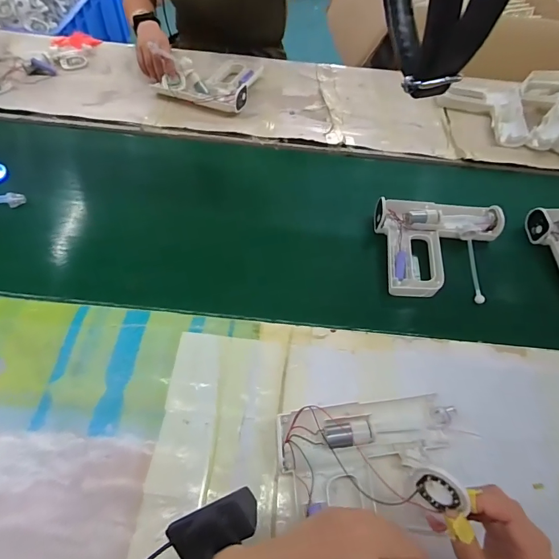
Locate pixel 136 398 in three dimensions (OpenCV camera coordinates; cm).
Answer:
(-17.8, 14.9, 46.3)

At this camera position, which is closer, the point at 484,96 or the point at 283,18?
the point at 484,96

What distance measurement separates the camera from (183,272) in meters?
0.76

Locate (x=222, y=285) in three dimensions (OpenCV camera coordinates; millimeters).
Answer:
(-121, 13, 794)

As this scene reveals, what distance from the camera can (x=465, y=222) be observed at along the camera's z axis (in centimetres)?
65.1

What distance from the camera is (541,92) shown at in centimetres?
89.5

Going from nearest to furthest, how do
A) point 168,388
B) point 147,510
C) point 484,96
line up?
point 147,510
point 168,388
point 484,96

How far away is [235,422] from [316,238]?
0.45 meters

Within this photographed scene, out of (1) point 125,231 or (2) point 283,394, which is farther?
(1) point 125,231

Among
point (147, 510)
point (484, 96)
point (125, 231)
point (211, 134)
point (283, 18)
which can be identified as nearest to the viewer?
point (147, 510)

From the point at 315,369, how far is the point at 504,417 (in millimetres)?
254

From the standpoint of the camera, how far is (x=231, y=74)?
89.4 centimetres

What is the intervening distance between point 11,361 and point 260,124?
2.053ft

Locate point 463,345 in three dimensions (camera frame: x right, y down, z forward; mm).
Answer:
(262, 94, 528)

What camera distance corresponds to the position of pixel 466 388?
1.634 ft

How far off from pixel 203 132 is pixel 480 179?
1.919ft

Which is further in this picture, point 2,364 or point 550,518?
point 2,364

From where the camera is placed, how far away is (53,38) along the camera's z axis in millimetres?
927

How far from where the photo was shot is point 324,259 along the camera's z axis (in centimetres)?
79.9

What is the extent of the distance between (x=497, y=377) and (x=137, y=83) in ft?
3.04

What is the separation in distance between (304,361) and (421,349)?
0.17 meters

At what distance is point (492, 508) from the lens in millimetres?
296

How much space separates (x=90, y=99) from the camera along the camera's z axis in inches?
32.01
